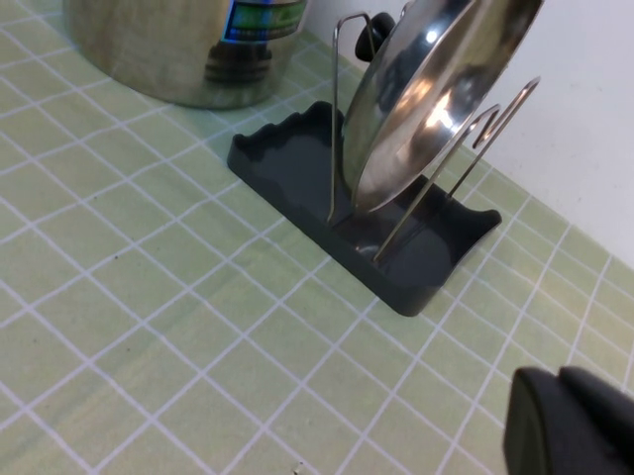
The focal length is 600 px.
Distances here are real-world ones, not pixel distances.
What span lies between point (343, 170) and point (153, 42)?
19.8cm

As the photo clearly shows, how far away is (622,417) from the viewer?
9.5 centimetres

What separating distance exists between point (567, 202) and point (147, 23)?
1.400 feet

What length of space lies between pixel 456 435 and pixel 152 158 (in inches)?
11.72

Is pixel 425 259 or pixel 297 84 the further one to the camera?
pixel 297 84

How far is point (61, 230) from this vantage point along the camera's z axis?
0.391 meters

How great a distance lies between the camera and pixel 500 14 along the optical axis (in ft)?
1.374

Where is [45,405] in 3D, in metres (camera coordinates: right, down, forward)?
(-0.141, 0.081, 0.316)

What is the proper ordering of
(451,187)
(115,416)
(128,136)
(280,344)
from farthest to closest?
(451,187) → (128,136) → (280,344) → (115,416)

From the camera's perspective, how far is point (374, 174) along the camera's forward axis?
461 mm

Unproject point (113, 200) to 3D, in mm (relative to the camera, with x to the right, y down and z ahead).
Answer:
(-141, -35, 422)

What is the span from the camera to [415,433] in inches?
15.15

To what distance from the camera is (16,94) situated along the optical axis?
1.494 feet

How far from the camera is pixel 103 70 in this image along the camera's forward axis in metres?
0.508

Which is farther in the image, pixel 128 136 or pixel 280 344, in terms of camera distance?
pixel 128 136

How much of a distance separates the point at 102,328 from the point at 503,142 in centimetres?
43.8

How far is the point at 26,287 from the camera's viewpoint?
35.5 cm
